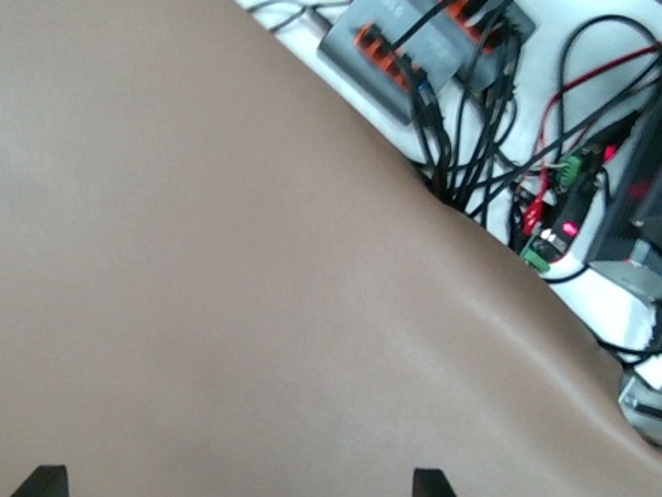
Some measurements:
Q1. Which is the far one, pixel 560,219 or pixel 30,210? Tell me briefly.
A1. Pixel 560,219, it's more distant.

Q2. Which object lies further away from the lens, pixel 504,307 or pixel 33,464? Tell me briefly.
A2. Pixel 504,307, I'd say.

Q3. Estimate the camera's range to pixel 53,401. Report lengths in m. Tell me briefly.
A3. Somewhere near 0.389 meters.

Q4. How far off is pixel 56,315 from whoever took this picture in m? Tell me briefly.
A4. About 0.392 meters from the camera.

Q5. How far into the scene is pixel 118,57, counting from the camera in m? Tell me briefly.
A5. Pixel 118,57 sits about 0.408 meters away.

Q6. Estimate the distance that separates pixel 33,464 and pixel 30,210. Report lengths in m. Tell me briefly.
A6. 0.179 meters

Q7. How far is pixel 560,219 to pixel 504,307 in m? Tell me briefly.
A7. Roughly 0.084 meters in a straight line.

